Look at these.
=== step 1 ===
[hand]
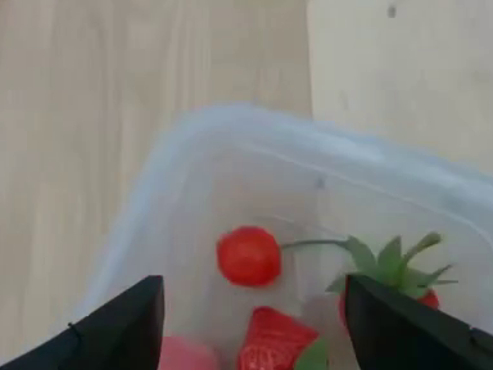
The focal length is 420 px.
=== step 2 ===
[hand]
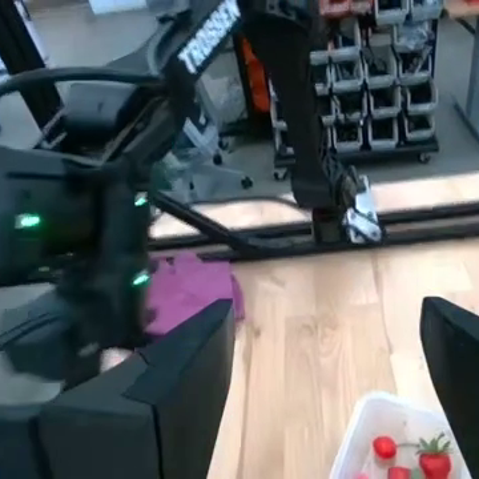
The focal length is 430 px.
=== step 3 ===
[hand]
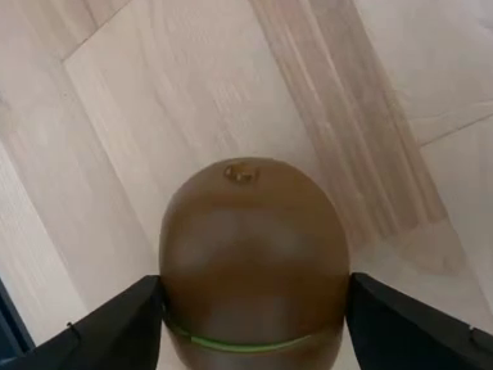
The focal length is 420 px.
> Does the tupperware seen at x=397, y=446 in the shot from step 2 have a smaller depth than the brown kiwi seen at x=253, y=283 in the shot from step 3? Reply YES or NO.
NO
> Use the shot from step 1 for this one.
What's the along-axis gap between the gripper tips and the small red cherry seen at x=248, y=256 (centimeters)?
4.5 centimeters
